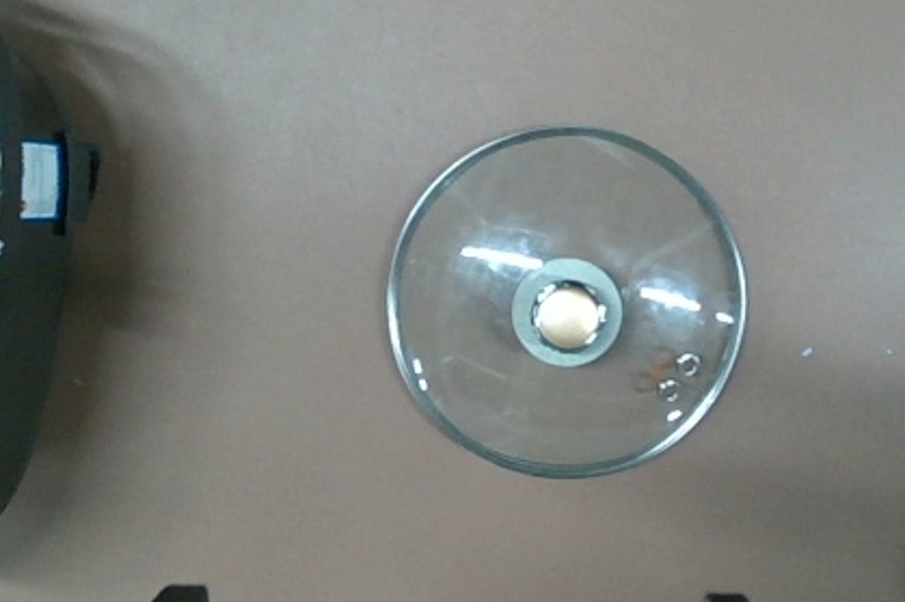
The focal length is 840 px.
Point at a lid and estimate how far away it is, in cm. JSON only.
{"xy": [569, 301], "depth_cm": 51.1}
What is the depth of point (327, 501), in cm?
60.2
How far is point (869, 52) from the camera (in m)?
0.54
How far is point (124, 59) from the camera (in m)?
0.56
